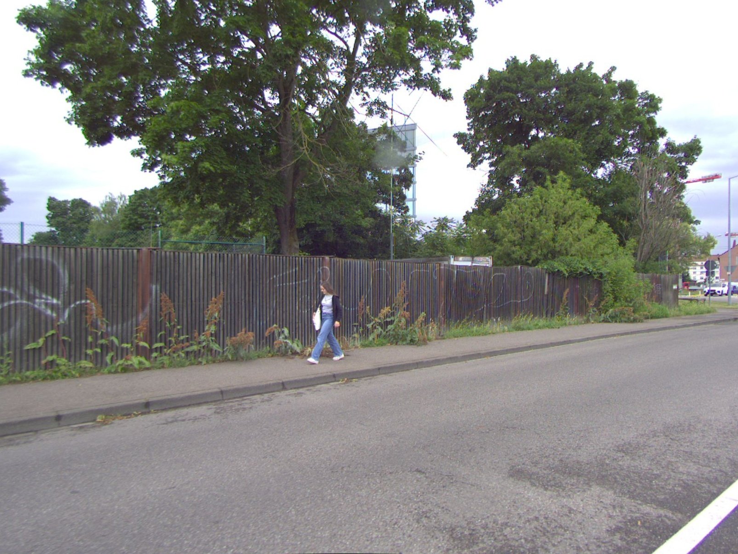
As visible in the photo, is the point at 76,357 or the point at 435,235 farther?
the point at 435,235

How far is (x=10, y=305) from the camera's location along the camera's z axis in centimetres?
686

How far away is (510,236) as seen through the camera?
2308cm

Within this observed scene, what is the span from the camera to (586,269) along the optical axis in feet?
62.0

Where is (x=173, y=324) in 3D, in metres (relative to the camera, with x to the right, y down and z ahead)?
(-3.62, 0.85, 8.24)

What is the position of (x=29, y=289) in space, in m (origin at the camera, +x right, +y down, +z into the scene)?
(-5.43, 0.19, 7.03)

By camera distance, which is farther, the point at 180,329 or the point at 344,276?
the point at 344,276

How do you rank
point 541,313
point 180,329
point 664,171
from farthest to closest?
point 664,171
point 541,313
point 180,329

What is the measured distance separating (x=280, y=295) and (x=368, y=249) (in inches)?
1110

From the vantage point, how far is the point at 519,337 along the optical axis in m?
12.1

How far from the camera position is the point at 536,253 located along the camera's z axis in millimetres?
21729

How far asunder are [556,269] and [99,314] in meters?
15.0

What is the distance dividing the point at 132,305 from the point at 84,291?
3.05 feet

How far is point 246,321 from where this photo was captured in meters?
9.37

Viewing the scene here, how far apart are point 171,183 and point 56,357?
1096 cm

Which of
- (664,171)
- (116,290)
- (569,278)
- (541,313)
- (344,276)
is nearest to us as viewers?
(116,290)

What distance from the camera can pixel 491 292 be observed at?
14.8 meters

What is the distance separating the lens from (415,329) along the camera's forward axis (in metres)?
11.7

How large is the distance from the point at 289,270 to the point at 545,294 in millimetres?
10809

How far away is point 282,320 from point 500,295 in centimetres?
810

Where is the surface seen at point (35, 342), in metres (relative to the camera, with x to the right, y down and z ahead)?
(-5.29, 1.00, 6.98)

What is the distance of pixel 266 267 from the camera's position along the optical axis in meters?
9.69

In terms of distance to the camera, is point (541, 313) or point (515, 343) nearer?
point (515, 343)
